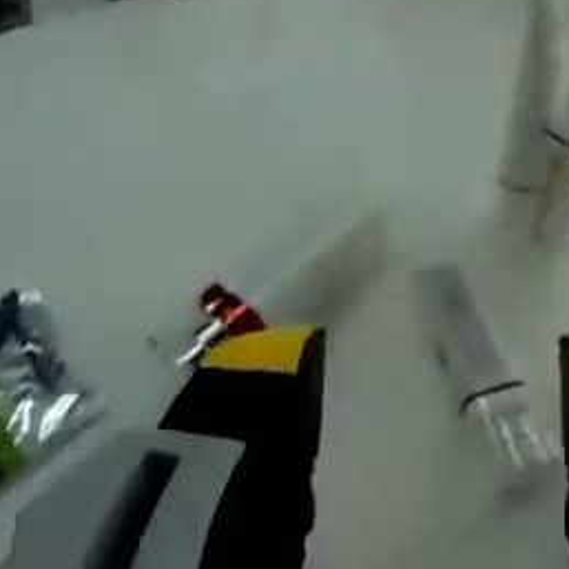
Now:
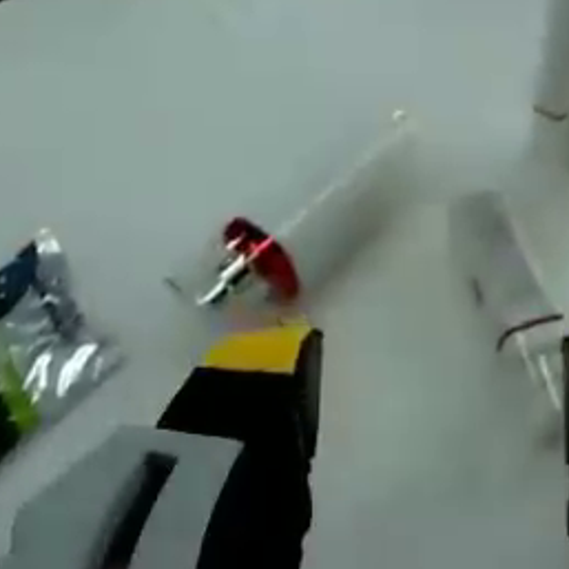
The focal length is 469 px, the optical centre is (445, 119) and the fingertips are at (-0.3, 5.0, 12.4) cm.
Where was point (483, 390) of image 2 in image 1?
[449, 452]
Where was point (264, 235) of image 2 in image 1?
[239, 301]
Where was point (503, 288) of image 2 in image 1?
[466, 356]
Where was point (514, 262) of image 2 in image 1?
[476, 332]
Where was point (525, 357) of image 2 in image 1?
[487, 421]
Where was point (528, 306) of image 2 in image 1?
[489, 374]
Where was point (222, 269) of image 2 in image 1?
[199, 331]
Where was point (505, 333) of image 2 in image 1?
[468, 398]
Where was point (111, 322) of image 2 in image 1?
[92, 374]
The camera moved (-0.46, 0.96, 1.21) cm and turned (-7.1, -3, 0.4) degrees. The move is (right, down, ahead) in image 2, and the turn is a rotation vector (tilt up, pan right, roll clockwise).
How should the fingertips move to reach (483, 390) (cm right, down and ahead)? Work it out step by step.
Match in image 1: (449, 452)
Lens distortion: too large to triangulate
Depth ≈ 17.4 cm
Right of the camera ≈ 1.6 cm
Down from the camera ≈ 11.4 cm
Offset = (right, down, depth) - fingertips = (1.6, 11.4, 17.4) - (-0.3, 5.0, 12.4) = (1.9, 6.4, 5.0) cm
Would the fingertips close on that exact spot? no
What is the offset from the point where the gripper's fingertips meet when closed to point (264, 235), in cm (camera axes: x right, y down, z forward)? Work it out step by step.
Match in image 1: (239, 301)
Lens distortion: too large to triangulate
Depth ≈ 19.1 cm
Right of the camera ≈ -8.0 cm
Down from the camera ≈ 5.1 cm
Offset = (right, down, depth) - fingertips = (-8.0, 5.1, 19.1) - (-0.3, 5.0, 12.4) = (-7.7, 0.1, 6.7) cm
Would the fingertips close on that exact spot? no
